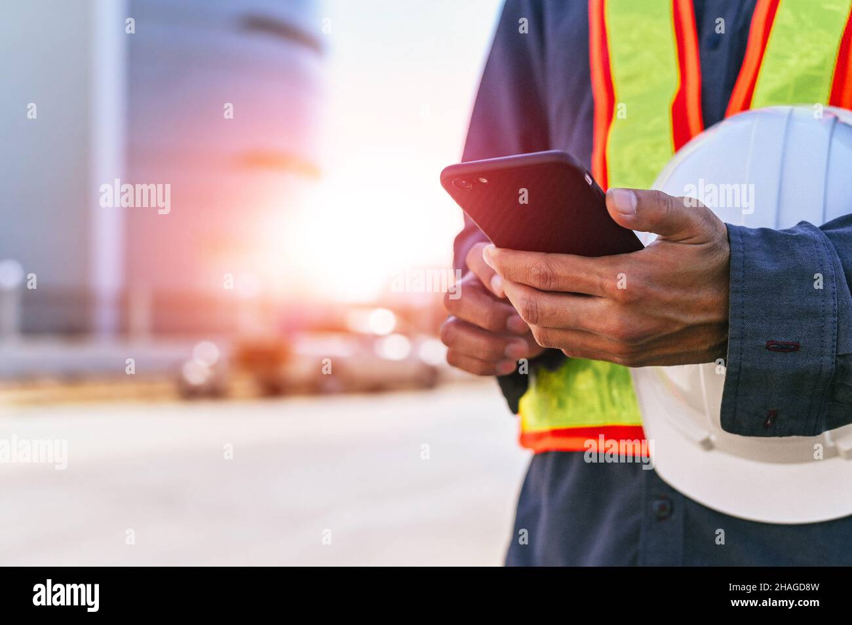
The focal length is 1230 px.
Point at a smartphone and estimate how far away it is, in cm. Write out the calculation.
Location: (537, 204)
Edge pixels: (440, 173), (638, 238)
Size in pixels = sqrt((638 - 440)^2 + (238 - 173)^2) = 208 px
Real size: about 11.7 cm
Distance from the camera = focal length * real size / size in pixels = 1230 * 11.7 / 208 = 69.2 cm
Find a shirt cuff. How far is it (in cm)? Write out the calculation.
Location: (781, 332)
Edge pixels: (776, 436), (784, 230)
Size in pixels = sqrt((784 - 776)^2 + (436 - 230)^2) = 206 px
Real size: about 11.6 cm
Distance from the camera = focal length * real size / size in pixels = 1230 * 11.6 / 206 = 69.3 cm
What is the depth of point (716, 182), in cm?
76.9
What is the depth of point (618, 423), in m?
0.835
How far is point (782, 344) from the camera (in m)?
0.696
